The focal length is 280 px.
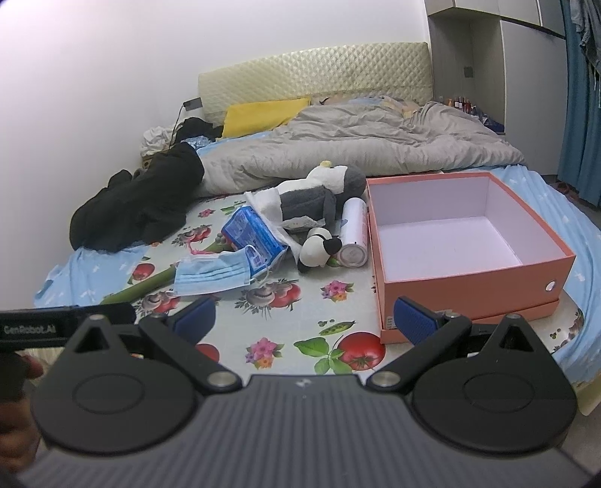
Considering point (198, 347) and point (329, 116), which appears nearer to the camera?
point (198, 347)

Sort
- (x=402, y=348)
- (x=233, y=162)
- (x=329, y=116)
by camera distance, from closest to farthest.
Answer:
1. (x=402, y=348)
2. (x=233, y=162)
3. (x=329, y=116)

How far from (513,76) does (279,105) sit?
5.826ft

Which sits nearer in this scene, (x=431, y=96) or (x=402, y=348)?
(x=402, y=348)

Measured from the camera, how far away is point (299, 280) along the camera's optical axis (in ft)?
1.772

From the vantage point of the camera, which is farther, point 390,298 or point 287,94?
point 287,94

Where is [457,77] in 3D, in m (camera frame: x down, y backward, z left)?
(-1.288, -1.757, -1.249)

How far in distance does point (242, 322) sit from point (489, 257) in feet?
1.618

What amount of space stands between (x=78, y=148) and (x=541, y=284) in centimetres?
207.1

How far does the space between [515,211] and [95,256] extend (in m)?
1.187

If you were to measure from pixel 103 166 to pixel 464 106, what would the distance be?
2686 mm

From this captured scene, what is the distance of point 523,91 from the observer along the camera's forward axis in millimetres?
1344

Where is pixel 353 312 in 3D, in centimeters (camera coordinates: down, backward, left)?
(12.8, -44.5, -8.1)

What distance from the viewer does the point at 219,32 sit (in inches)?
69.76

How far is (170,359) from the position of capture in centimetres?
6.9

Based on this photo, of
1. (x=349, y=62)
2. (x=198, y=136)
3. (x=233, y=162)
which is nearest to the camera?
(x=233, y=162)

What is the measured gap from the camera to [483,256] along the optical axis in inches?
18.93

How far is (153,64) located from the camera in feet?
6.168

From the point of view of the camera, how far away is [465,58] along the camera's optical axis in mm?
1655

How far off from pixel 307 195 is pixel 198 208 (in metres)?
0.475

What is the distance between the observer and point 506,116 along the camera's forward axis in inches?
58.36

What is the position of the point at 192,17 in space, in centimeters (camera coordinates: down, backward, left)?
(-184.0, -167.6, 94.1)

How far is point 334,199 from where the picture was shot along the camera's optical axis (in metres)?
0.669
